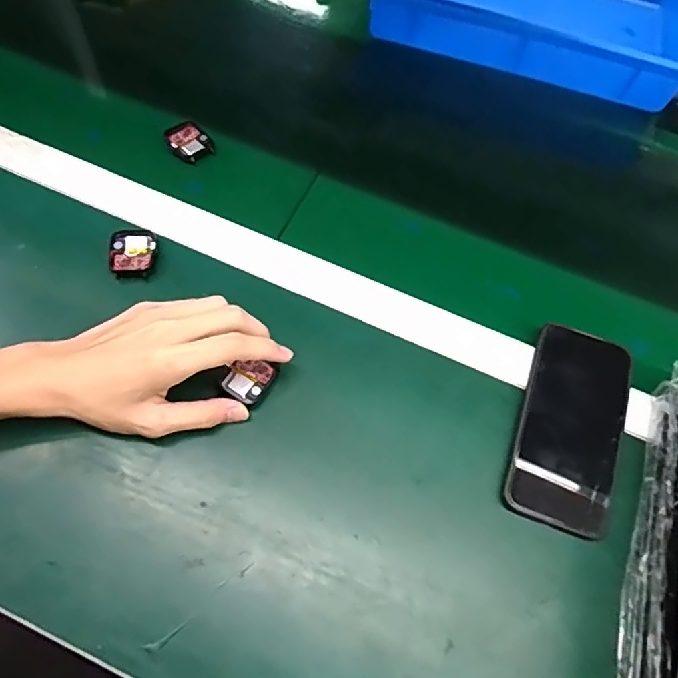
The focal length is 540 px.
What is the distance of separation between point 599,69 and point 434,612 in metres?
0.57

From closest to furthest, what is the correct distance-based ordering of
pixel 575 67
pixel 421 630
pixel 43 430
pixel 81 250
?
pixel 421 630
pixel 43 430
pixel 81 250
pixel 575 67

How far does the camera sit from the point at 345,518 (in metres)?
0.38

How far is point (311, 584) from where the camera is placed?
14.48 inches

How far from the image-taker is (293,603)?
363mm

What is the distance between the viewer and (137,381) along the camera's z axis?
36.5 centimetres

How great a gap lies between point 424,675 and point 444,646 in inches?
0.86

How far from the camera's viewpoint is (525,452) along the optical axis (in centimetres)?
40.5

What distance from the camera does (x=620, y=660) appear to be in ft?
1.17

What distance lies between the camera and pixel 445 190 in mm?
1334

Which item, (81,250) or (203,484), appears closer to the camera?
(203,484)

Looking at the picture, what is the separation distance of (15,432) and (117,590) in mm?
138

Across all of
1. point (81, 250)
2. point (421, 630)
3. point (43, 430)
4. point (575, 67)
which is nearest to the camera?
point (421, 630)

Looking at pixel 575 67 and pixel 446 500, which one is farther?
pixel 575 67

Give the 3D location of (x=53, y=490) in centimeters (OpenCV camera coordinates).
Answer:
(-20.4, 10.8, 38.3)

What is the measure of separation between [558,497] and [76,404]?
35.2 cm

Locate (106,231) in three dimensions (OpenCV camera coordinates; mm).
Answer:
(-204, -95, 471)

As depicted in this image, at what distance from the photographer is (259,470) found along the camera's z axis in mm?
397

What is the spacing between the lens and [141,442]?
40.1 centimetres

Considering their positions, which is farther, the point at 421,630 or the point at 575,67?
the point at 575,67

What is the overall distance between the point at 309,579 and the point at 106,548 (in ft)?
0.47

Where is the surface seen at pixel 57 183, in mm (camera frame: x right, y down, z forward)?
(-268, -148, 510)

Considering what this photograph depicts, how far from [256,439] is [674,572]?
0.959 ft
